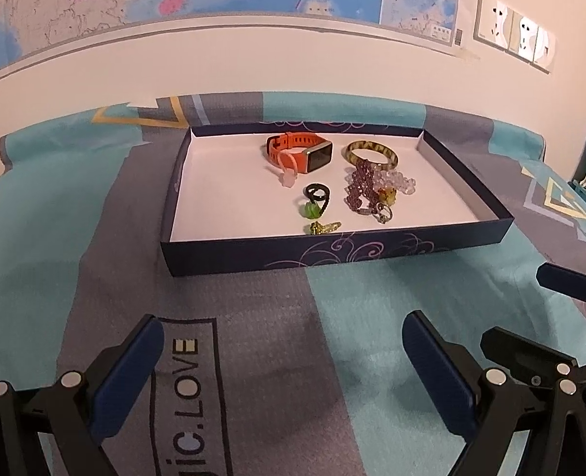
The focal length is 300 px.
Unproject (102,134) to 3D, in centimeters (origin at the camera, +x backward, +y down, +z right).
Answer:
(-33.2, -14.2, -26.3)

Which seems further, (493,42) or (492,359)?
(493,42)

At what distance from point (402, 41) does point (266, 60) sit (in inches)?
7.92

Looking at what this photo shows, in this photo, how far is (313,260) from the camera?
0.202 m

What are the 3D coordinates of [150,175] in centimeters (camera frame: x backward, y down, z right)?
(-27.3, -6.3, -14.4)

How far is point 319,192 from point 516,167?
0.370 m

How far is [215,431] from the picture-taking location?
0.121 meters

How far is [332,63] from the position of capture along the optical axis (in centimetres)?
35.6

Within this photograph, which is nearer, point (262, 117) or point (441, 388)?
point (441, 388)

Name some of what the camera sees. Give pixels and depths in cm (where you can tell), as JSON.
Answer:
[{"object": "shallow dark blue tray", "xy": [328, 252], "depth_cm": 19.9}, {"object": "purple bead bracelet", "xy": [358, 185]}, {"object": "brown patterned bangle", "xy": [372, 154]}, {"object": "orange watch", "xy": [299, 150]}, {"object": "clear bead bracelet", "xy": [402, 182]}, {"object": "green pendant", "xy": [311, 210], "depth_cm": 23.6}]

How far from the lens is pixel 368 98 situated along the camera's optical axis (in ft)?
1.281

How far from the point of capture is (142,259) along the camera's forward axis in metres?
0.196

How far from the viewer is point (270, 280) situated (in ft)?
0.646

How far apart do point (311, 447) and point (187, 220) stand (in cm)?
18.6

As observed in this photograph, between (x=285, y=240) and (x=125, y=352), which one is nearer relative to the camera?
(x=125, y=352)

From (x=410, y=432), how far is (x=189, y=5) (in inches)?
18.04

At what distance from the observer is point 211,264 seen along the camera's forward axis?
18.7cm

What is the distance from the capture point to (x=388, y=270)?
0.210 meters
